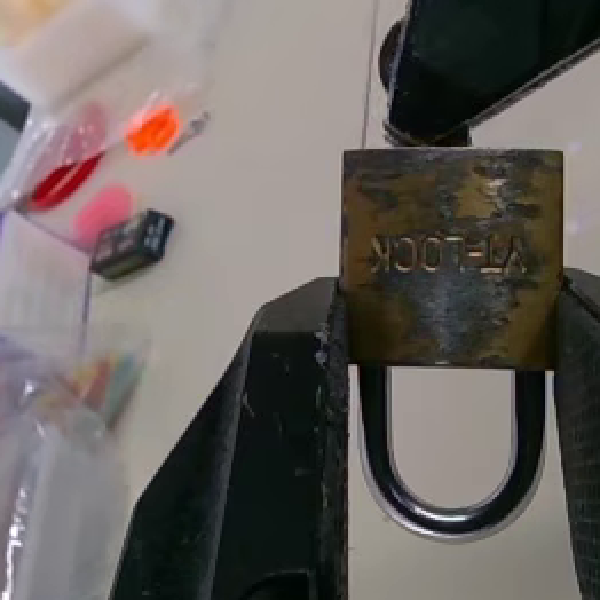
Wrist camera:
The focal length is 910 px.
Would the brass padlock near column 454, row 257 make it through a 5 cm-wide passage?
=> yes
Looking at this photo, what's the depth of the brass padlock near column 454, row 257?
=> About 10.2 cm.
